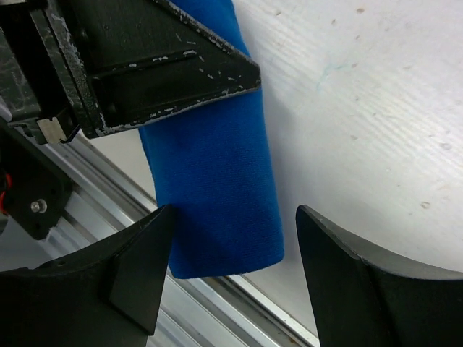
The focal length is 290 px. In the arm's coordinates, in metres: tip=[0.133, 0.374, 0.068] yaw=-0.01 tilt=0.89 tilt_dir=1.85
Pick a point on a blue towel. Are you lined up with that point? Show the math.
Blue towel: at (207, 155)
Where the gripper would land if lowered vertically: (235, 211)
Error right in the picture ≈ -0.013 m
Error up in the picture ≈ 0.030 m
Picture right, in the arm's axes = (cos(yaw), sin(yaw)) = (cos(-0.01), sin(-0.01)) = (1.000, -0.010)
Picture up, in the arm's axes = (-sin(yaw), cos(yaw)) = (0.010, 1.000)
Move = error right × picture right + error up × picture up = -0.013 × (1.000, -0.010) + 0.030 × (0.010, 1.000) = (-0.013, 0.030) m
Target = tip + move = (0.133, 0.374) + (-0.013, 0.030) = (0.120, 0.404) m
Distance to move = √((-0.013)² + 0.030²) = 0.033 m
Lined up (within 0.02 m)? 0.033 ≥ 0.02, so no
